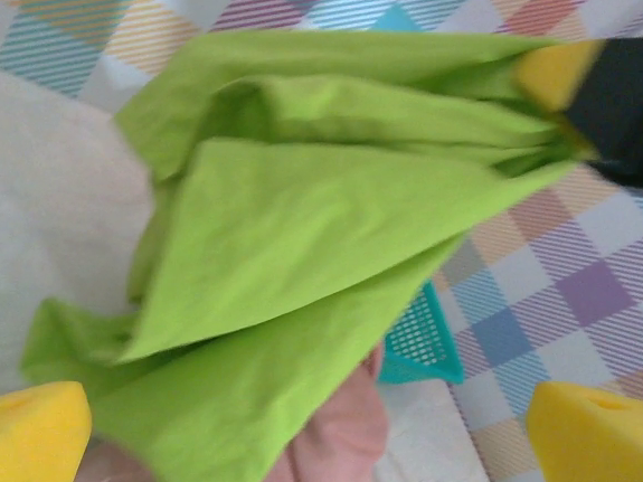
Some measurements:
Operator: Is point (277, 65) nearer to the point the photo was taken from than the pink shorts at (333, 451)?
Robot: Yes.
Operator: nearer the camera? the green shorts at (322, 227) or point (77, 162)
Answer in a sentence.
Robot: It's the green shorts at (322, 227).
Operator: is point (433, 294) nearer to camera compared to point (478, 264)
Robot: Yes.
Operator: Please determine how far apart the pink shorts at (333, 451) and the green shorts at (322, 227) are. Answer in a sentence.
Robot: It comes to 273mm.
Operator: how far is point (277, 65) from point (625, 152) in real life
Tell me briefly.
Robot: Straight line: 165mm.
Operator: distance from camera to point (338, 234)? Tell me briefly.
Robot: Close to 185mm.
